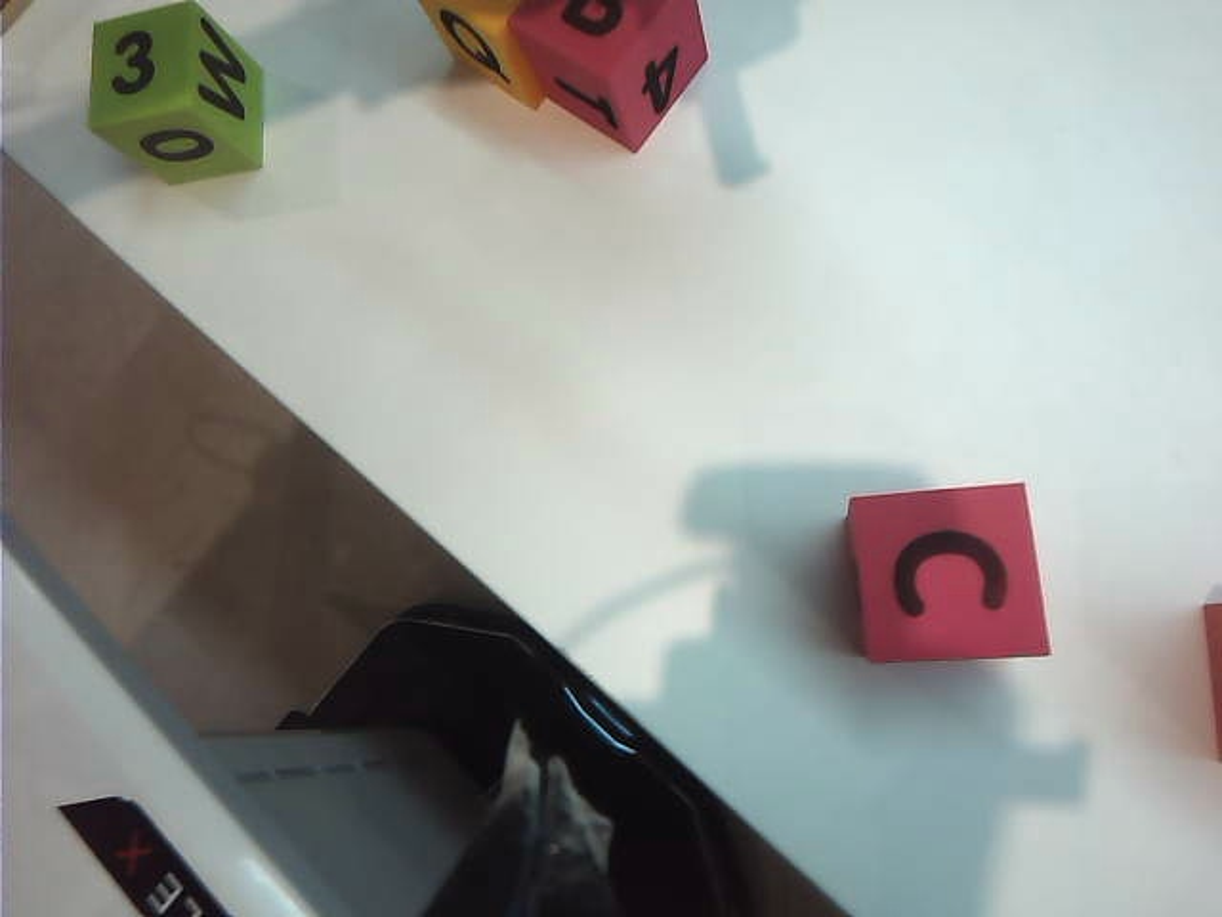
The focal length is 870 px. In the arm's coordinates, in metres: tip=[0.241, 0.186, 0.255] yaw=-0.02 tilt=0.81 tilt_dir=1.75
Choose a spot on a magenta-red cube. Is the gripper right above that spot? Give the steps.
Magenta-red cube: pixel (613, 62)
Going straight down, the gripper lands at: (733, 707)
Error right in the image: about -0.036 m
Error up in the image: about 0.226 m
Image right, in the arm's axes = (cos(yaw), sin(yaw)) = (cos(-0.02), sin(-0.02)) = (1.000, -0.020)
Image up, in the arm's axes = (-sin(yaw), cos(yaw)) = (0.020, 1.000)
Move = error right * image right + error up * image up = -0.036 * (1.000, -0.020) + 0.226 * (0.020, 1.000) = (-0.031, 0.227) m
Target = tip + move = (0.241, 0.186) + (-0.031, 0.227) = (0.210, 0.413) m
Length of the move = sqrt((-0.031)^2 + 0.227^2) = 0.229 m
Lined up (within 0.02 m)? 0.229 >= 0.02, so no
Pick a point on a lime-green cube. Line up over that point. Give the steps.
Lime-green cube: pixel (176, 86)
Going straight down, the gripper lands at: (733, 707)
Error right in the image: about -0.221 m
Error up in the image: about 0.242 m
Image right, in the arm's axes = (cos(yaw), sin(yaw)) = (cos(-0.02), sin(-0.02)) = (1.000, -0.020)
Image up, in the arm's axes = (-sin(yaw), cos(yaw)) = (0.020, 1.000)
Move = error right * image right + error up * image up = -0.221 * (1.000, -0.020) + 0.242 * (0.020, 1.000) = (-0.216, 0.246) m
Target = tip + move = (0.241, 0.186) + (-0.216, 0.246) = (0.025, 0.432) m
Length of the move = sqrt((-0.216)^2 + 0.246^2) = 0.327 m
Already lined up (within 0.02 m)? 0.327 >= 0.02, so no
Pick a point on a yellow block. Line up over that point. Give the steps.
Yellow block: pixel (499, 46)
Going straight down, the gripper lands at: (733, 707)
Error right in the image: about -0.084 m
Error up in the image: about 0.247 m
Image right, in the arm's axes = (cos(yaw), sin(yaw)) = (cos(-0.02), sin(-0.02)) = (1.000, -0.020)
Image up, in the arm's axes = (-sin(yaw), cos(yaw)) = (0.020, 1.000)
Move = error right * image right + error up * image up = -0.084 * (1.000, -0.020) + 0.247 * (0.020, 1.000) = (-0.079, 0.249) m
Target = tip + move = (0.241, 0.186) + (-0.079, 0.249) = (0.162, 0.435) m
Length of the move = sqrt((-0.079)^2 + 0.249^2) = 0.261 m
Already lined up (within 0.02 m)? 0.261 >= 0.02, so no
